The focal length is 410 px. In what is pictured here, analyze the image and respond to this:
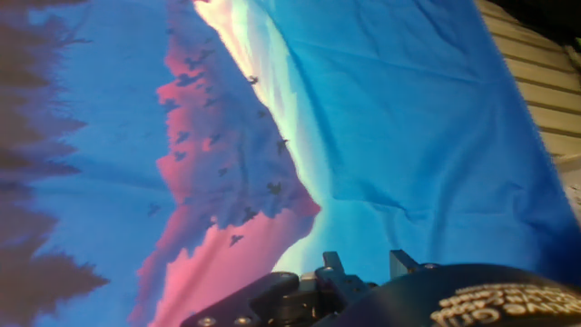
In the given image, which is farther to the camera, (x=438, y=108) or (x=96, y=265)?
(x=438, y=108)

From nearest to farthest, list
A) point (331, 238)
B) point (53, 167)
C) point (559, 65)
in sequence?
point (53, 167) < point (331, 238) < point (559, 65)

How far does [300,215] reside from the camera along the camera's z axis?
37.3 cm

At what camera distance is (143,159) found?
34.6 cm

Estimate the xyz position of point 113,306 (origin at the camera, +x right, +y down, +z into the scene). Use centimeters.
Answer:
(-12.8, 9.8, 28.7)

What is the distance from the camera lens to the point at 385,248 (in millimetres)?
390

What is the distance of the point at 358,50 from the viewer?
1.709 ft

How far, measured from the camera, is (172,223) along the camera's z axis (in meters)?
0.33

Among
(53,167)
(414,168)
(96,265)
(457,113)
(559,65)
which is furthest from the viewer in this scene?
(559,65)

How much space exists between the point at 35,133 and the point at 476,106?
0.50 m

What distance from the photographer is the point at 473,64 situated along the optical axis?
598mm

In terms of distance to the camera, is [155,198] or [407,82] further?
[407,82]

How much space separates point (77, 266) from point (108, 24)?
0.23m

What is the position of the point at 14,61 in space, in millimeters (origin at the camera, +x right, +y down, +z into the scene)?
(-237, -88, 347)

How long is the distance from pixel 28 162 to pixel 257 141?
7.33 inches

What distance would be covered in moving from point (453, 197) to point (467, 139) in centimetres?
9.7

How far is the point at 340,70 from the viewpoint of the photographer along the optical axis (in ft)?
1.61

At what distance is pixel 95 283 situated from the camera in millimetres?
290

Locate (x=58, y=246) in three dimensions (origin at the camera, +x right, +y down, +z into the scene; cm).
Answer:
(-16.9, 5.8, 29.3)

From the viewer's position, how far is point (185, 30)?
431 millimetres

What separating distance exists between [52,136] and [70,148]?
0.02 meters

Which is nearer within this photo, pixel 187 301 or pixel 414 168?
pixel 187 301

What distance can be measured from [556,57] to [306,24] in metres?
0.48
